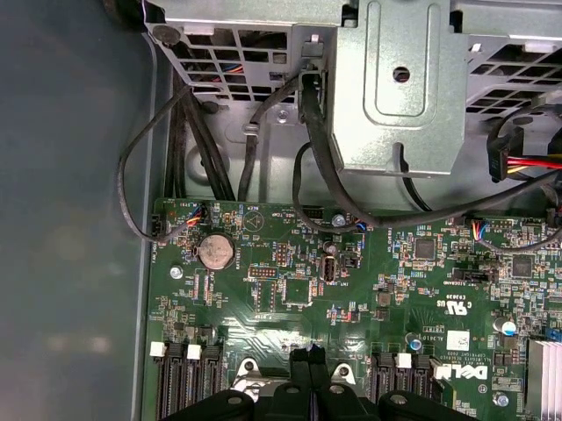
Where along the depth axis is the metal drive cage at (386, 88), counting from the camera?
0.13 meters

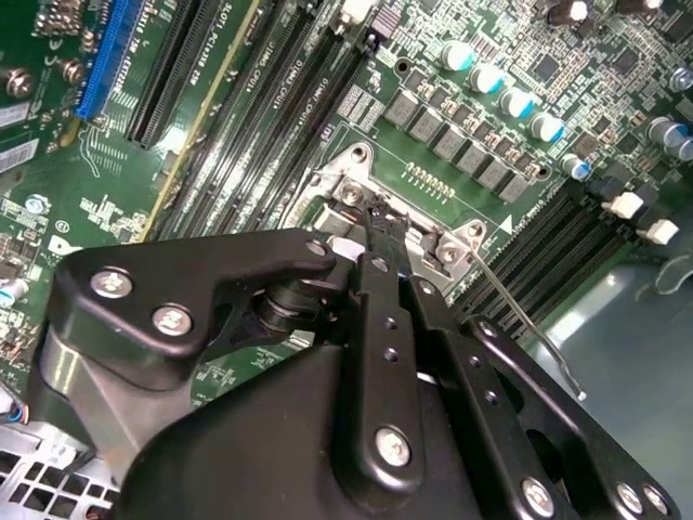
Where along the depth axis is the spot at (447, 353), counting from the camera?
0.10 meters

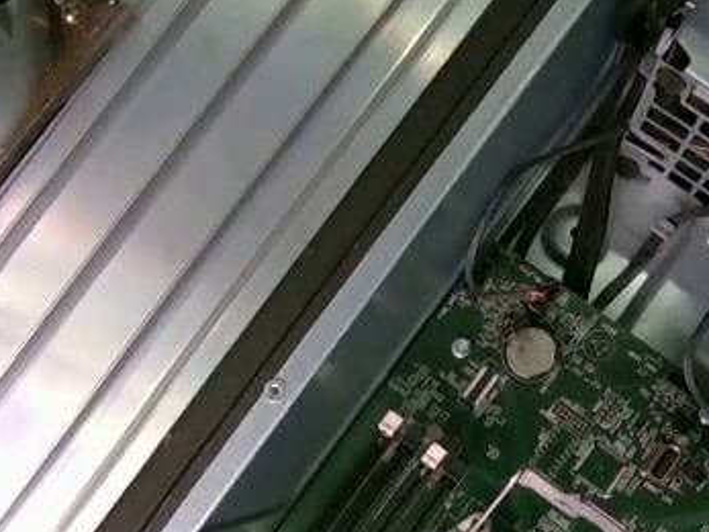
Where along the depth axis is the spot at (660, 258), counting from the camera?
0.33 meters

